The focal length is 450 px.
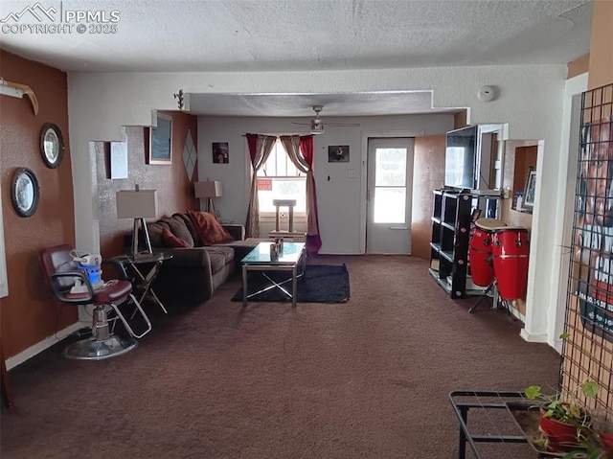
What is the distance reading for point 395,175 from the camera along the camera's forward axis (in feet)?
24.4

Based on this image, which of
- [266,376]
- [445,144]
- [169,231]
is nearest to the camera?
[266,376]

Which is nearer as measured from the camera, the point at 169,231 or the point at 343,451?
the point at 343,451

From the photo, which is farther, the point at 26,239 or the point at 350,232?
the point at 350,232

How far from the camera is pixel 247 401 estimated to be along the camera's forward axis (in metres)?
2.77

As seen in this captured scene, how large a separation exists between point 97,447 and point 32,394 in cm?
84

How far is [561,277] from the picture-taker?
11.7 ft

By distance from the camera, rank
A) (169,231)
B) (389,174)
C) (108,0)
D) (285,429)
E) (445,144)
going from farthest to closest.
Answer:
(389,174) → (445,144) → (169,231) → (285,429) → (108,0)

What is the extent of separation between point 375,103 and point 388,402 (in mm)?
4064

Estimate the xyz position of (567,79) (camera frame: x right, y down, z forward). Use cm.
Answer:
(199, -114, 341)

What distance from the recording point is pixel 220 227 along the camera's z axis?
6.46 m

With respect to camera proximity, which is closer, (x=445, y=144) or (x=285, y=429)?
(x=285, y=429)

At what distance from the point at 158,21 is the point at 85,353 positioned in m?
2.45

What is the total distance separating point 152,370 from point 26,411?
2.58 feet

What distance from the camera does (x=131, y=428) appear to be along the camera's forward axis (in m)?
2.47

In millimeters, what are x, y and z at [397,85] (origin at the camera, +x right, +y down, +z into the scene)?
(724, -1137, 3547)

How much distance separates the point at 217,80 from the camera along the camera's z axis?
12.0 feet

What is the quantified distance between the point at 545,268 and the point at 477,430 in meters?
1.78

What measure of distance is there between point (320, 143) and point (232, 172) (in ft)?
5.02

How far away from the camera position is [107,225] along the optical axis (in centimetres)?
457

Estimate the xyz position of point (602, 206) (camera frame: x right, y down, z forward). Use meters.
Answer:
(1.07, -0.08, 1.62)

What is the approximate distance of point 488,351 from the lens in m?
3.56

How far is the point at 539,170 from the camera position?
359 centimetres
